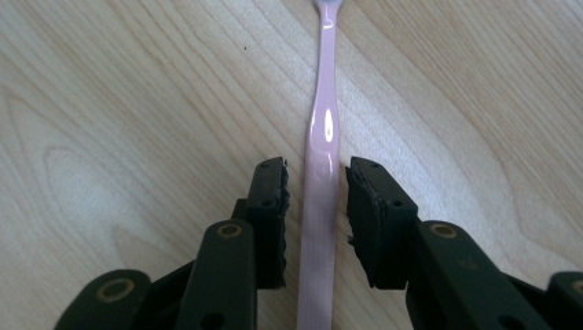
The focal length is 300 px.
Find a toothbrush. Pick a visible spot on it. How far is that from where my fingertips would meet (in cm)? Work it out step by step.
Where the fingertips would meet: pixel (314, 182), depth ≈ 11.2 cm
Toothbrush: pixel (322, 143), depth ≈ 11.8 cm
Forward = object depth - fingertip depth = 11.8 - 11.2 = 0.6 cm
Right of the fingertips ≈ 0.4 cm
Down from the fingertips ≈ -1.5 cm
Straight-line distance = √(forward² + right² + down²) = √(0.6² + 0.4² + (-1.5)²) = 1.7 cm
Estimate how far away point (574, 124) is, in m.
0.115
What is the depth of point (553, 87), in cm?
11.5
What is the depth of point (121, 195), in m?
0.121
